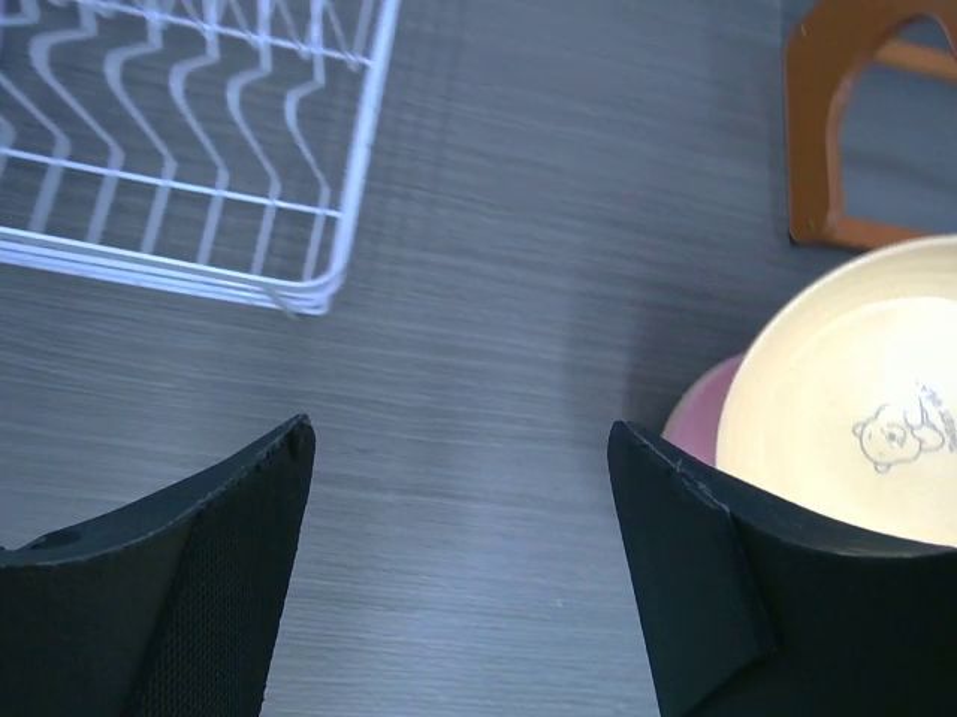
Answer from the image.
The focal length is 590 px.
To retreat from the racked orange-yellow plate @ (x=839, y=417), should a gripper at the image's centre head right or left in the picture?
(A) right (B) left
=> (B) left
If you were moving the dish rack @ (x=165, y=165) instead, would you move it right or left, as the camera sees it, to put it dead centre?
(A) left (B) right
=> (B) right
